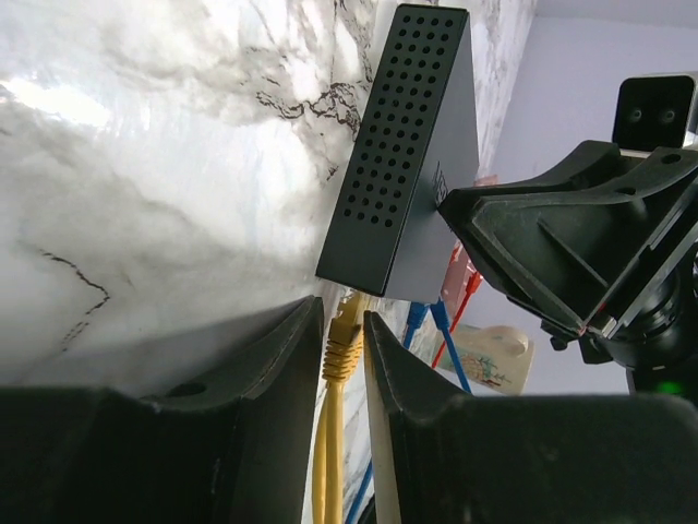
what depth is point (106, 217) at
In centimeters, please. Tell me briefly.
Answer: Its depth is about 6.5 centimetres.
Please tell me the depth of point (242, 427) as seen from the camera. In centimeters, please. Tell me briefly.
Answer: That's 7.1 centimetres.
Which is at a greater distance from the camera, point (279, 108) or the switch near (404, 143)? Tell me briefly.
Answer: The switch near (404, 143) is the farther one.
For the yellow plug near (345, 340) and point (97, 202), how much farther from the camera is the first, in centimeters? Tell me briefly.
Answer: 8.5 centimetres.
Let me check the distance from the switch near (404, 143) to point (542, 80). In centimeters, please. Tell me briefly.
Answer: Best guess: 71.9 centimetres.
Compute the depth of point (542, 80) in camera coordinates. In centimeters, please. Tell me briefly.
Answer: It's roughly 72.8 centimetres from the lens.
